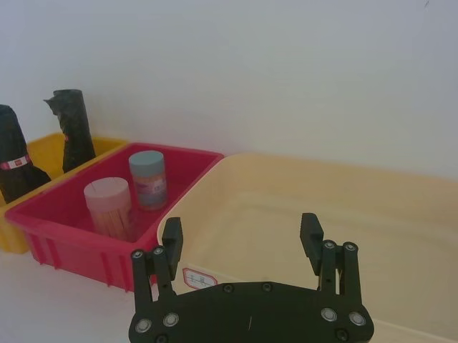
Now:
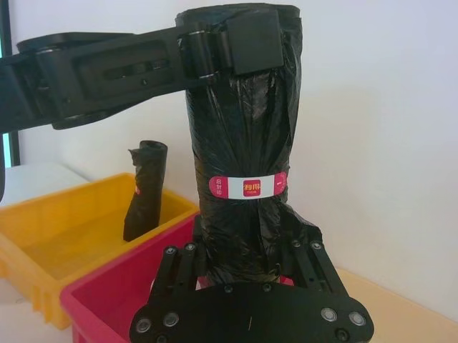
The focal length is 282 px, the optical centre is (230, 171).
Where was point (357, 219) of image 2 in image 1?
[253, 107]
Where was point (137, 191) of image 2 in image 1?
[65, 139]
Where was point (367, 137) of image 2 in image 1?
[239, 32]
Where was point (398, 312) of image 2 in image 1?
[299, 170]
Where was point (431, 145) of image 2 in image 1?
[285, 24]
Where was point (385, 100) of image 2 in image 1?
out of view
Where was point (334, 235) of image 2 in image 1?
[241, 127]
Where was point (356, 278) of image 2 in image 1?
[264, 155]
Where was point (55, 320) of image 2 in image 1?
[13, 246]
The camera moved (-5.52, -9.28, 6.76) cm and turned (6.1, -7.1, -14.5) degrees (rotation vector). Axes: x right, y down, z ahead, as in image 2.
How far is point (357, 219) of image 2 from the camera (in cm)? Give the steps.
Match in image 1: (253, 107)
Lens distortion: small
Corrected for the turn = (253, 107) rotated by (-6.1, 7.1, 14.5) degrees = (299, 149)
Disparity in y = 149 − 219 = -70 px
Pixels from centre = 149 − 171 = -22 px
Depth = (focal length × move down − pixels from centre × move ahead) ÷ disparity = (282 × (-9.28) − (-22) × 6.76) ÷ (-70) = (-2616.96 − (-148.72)) ÷ (-70) = -2468.24 ÷ (-70) = 35.3 cm
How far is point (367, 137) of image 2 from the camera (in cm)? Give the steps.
Match in image 1: (239, 32)
Lens distortion: small
Corrected for the turn = (239, 32) rotated by (-6.1, 7.1, 14.5) degrees = (303, 76)
Disparity in x = 303 − 367 = -64 px
Pixels from centre = 303 − 230 = 73 px
Depth = (focal length × move right − pixels from centre × move ahead) ÷ disparity = (282 × (-5.52) − 73 × 6.76) ÷ (-64) = (-1556.64 − 493.48) ÷ (-64) = -2050.12 ÷ (-64) = 32.0 cm
